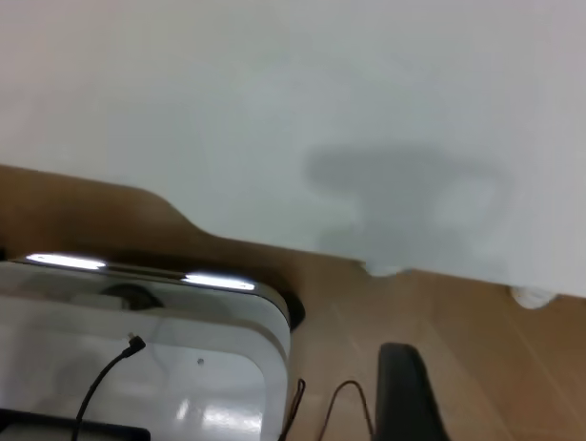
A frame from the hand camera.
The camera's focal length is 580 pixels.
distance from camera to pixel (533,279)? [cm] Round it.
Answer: Depth: 42cm.
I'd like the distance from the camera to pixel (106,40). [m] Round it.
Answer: Somewhere near 0.40m.
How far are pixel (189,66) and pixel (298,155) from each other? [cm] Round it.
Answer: I'd say 10cm.
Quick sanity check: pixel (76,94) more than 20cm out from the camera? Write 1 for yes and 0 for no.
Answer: 1
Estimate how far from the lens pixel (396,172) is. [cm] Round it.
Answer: Maybe 41cm.
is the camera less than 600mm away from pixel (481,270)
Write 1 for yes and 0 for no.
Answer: 1
